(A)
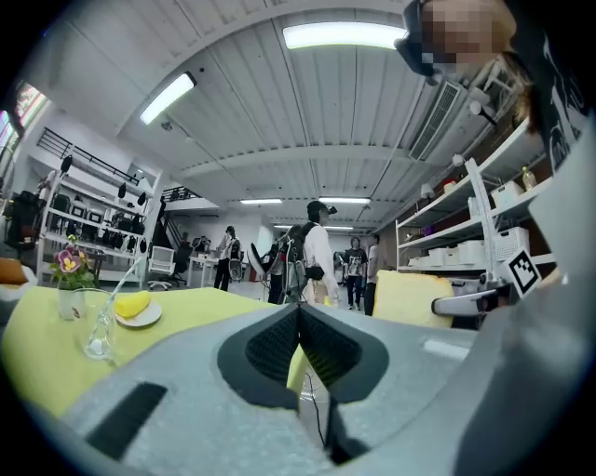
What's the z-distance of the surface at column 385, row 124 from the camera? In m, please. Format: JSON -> {"result_m": 1.53}
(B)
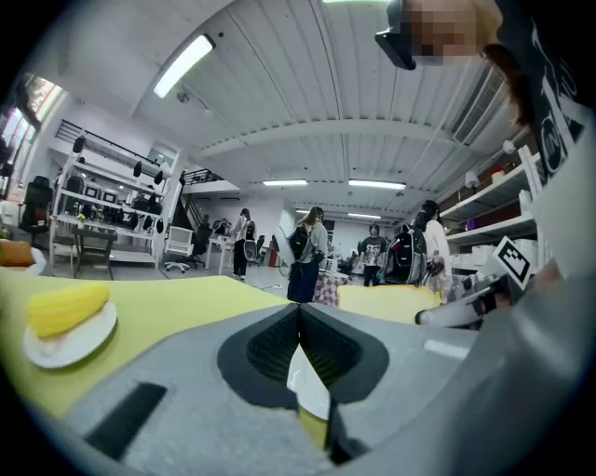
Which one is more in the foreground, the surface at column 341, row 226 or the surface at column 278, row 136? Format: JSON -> {"result": "surface at column 278, row 136"}
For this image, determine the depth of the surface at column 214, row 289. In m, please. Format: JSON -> {"result_m": 0.36}
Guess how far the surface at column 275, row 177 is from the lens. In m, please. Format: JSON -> {"result_m": 4.10}
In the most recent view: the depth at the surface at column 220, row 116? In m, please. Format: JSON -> {"result_m": 1.80}
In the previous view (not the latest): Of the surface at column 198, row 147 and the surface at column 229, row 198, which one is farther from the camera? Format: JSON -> {"result": "surface at column 229, row 198"}
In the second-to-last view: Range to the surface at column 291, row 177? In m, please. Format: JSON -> {"result_m": 3.23}
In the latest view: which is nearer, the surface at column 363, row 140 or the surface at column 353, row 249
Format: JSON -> {"result": "surface at column 363, row 140"}
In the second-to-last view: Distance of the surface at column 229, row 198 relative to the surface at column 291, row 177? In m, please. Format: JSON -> {"result_m": 2.66}
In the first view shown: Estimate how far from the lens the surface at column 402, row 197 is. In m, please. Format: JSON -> {"result_m": 3.43}
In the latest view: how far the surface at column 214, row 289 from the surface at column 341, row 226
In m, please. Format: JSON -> {"result_m": 5.11}
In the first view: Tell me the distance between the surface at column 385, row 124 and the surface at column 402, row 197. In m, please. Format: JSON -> {"result_m": 2.63}
